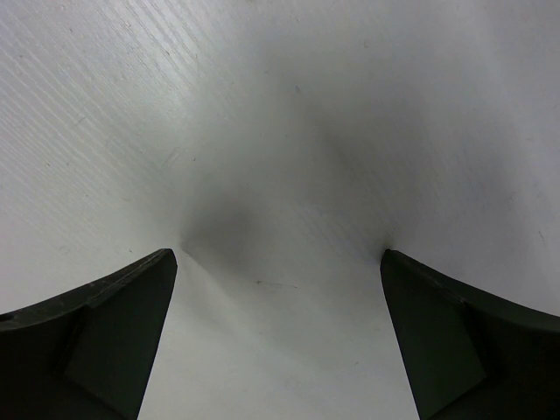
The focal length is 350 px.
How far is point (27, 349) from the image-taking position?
64mm

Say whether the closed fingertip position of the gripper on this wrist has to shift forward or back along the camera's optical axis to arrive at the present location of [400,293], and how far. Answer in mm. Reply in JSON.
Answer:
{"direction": "back", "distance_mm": 24}

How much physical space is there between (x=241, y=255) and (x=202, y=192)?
3.4cm

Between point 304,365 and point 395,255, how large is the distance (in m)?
0.097

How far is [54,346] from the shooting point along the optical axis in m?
0.071

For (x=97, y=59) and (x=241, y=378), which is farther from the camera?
(x=241, y=378)

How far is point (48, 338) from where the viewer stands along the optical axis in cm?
6.9

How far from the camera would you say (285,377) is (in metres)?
0.201

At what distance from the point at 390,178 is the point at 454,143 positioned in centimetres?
2.4

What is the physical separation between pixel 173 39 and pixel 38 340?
0.308 feet

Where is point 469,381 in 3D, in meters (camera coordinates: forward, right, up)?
(0.079, 0.045, -0.040)

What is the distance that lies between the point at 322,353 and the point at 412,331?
0.276 feet

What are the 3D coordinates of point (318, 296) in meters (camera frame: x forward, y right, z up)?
(0.164, 0.020, -0.042)

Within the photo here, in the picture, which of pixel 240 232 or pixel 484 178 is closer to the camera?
pixel 484 178

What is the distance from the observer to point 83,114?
5.07 inches

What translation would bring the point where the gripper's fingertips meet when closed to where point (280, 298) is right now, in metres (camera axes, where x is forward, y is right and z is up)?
(0.019, 0.002, -0.023)

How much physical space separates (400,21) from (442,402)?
0.359ft

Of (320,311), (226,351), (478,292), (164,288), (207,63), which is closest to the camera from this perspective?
(478,292)

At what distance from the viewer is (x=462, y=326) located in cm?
8.2

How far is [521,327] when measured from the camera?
6.3 cm

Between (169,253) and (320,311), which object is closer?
(169,253)

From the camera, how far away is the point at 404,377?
0.618 ft

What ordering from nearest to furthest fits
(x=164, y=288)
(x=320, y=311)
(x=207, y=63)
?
(x=207, y=63) → (x=164, y=288) → (x=320, y=311)

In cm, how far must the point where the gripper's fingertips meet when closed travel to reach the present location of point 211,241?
3.0

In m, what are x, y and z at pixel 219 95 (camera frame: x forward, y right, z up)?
(0.120, -0.020, 0.039)

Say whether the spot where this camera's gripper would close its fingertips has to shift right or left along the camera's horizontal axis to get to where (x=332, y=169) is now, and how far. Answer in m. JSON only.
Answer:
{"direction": "right", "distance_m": 0.021}

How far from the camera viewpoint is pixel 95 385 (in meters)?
0.086
